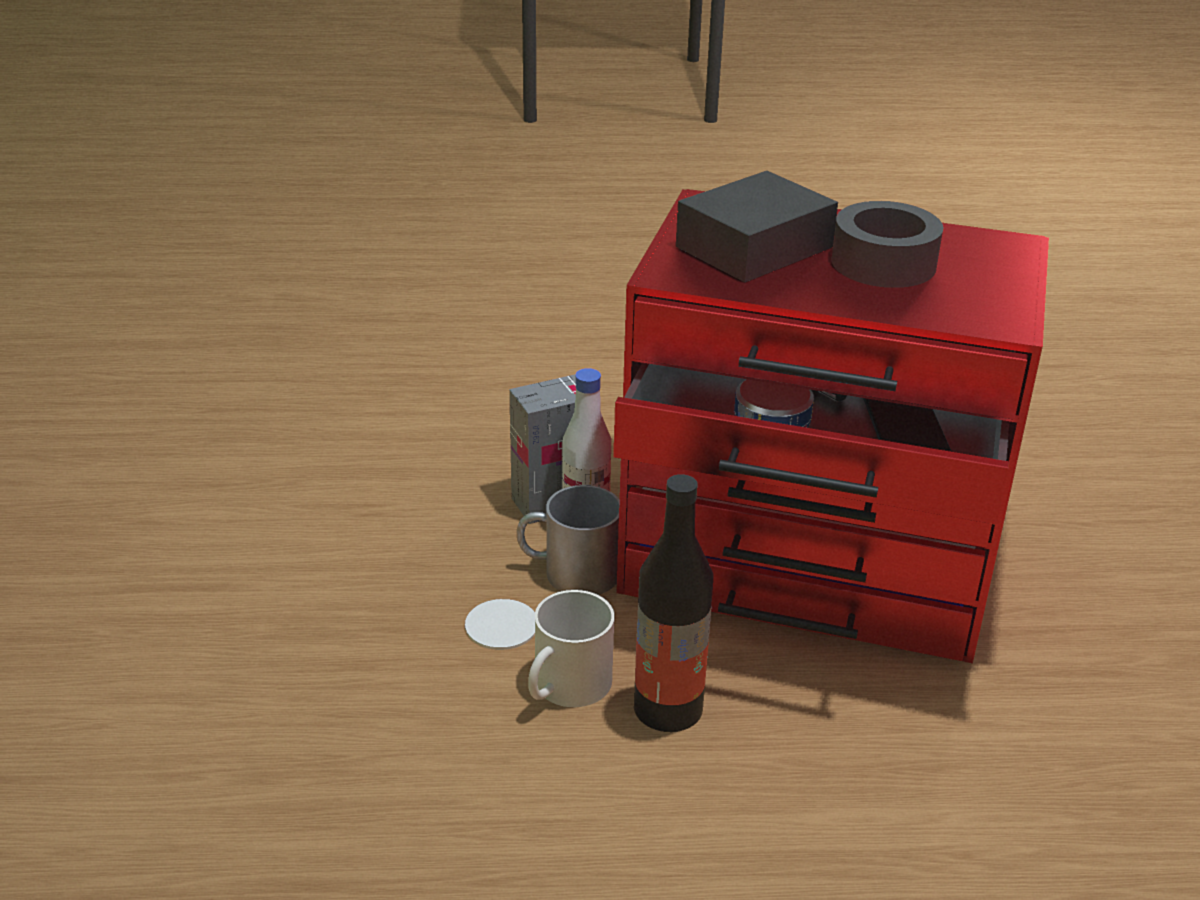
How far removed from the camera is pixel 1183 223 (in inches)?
103.50

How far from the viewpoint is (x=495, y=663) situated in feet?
5.31

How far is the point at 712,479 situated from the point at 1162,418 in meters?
0.85

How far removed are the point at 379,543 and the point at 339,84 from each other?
5.468ft

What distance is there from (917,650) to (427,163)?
5.161 ft

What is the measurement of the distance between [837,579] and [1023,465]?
495 mm

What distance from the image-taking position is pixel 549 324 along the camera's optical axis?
2270mm

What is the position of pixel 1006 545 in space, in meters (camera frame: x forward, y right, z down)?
(1.816, 0.517, 0.121)

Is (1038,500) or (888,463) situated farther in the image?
(1038,500)

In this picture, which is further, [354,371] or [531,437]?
[354,371]

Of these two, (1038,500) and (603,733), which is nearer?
(603,733)

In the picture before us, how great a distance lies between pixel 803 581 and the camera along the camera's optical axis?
162.3 centimetres

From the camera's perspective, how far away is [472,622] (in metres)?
1.67

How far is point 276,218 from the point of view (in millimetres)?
2576

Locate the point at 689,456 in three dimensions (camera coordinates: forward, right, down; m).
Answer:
(1.485, 0.093, 0.007)

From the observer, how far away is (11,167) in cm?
274.3

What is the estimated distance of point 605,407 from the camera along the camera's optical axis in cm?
207.0
